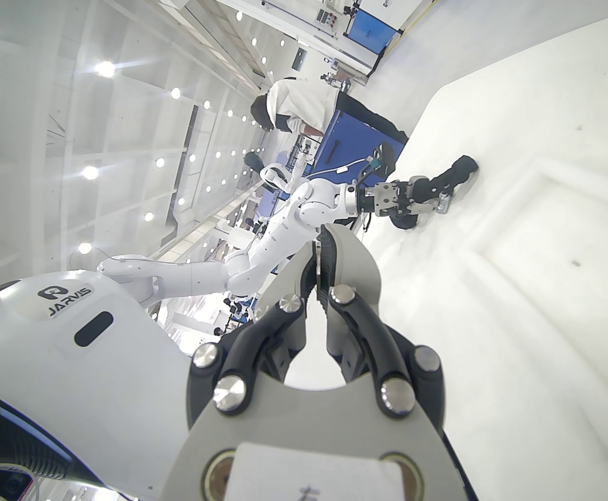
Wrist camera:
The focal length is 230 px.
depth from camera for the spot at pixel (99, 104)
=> 340.8 cm
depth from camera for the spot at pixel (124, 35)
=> 327.2 cm
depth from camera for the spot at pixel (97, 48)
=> 300.9 cm
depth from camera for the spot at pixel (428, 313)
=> 37.3 cm
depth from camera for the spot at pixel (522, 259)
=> 27.3 cm
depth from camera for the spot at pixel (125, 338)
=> 36.0 cm
